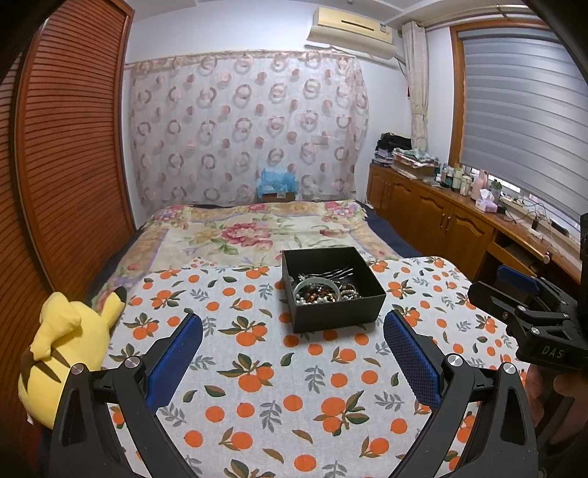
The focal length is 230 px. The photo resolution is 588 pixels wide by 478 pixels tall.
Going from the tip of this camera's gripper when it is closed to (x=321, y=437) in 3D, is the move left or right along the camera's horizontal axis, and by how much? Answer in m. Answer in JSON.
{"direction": "right", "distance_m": 0.029}

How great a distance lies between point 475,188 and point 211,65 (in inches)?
94.25

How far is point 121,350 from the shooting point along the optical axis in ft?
0.761

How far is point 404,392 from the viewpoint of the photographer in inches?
8.41

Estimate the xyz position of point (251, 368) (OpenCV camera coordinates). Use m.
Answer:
(-0.051, 0.145, 0.247)

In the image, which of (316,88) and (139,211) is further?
(139,211)

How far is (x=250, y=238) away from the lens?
3.691 ft

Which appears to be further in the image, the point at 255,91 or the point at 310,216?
the point at 255,91

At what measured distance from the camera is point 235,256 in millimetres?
968

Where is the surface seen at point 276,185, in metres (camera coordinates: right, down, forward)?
(-0.166, -0.609, 2.062)

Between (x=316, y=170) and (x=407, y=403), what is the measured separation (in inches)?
84.83

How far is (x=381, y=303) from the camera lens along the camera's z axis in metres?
0.295

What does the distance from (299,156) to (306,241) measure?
126.8 centimetres

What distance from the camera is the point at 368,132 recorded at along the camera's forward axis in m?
2.026

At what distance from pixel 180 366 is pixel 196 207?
1.484 metres

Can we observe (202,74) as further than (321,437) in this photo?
Yes

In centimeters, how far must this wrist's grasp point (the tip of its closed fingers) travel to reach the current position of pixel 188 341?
6.3

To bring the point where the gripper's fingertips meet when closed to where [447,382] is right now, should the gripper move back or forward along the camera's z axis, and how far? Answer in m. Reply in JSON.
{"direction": "back", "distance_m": 0.076}

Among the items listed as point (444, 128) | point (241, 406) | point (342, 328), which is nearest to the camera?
point (241, 406)

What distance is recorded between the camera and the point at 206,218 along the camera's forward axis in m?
1.323

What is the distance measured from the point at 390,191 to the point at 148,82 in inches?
100.07

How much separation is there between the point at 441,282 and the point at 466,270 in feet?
3.661

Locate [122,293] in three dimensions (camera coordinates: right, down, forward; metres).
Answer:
(-0.551, 0.139, 0.566)

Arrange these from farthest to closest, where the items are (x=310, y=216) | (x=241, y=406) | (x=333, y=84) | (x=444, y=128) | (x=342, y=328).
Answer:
(x=333, y=84) → (x=444, y=128) → (x=310, y=216) → (x=342, y=328) → (x=241, y=406)

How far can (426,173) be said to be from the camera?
1581 mm

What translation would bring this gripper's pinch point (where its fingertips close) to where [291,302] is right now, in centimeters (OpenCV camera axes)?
(-0.2, 3.4, 16.1)

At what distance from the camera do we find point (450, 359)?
0.200 feet
